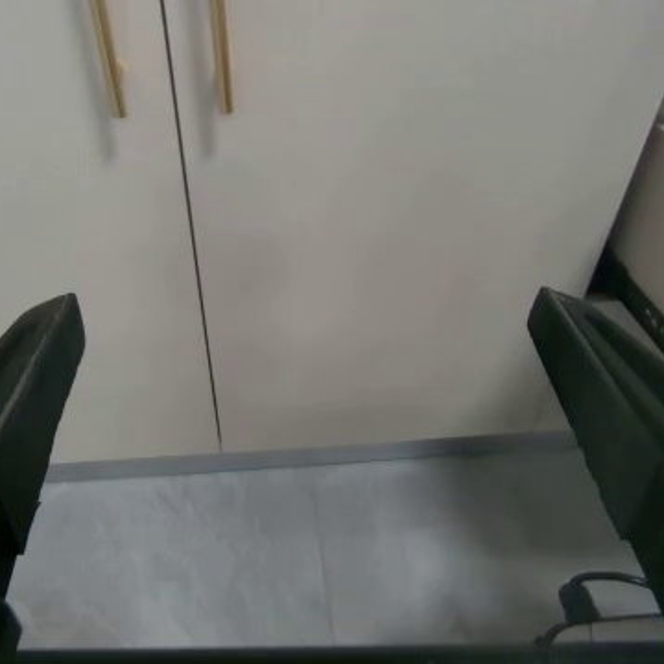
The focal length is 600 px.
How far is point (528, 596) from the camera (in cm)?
71.4
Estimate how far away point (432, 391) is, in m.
0.712
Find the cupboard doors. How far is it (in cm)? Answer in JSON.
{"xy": [379, 220], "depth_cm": 54.7}
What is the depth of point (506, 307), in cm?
62.9
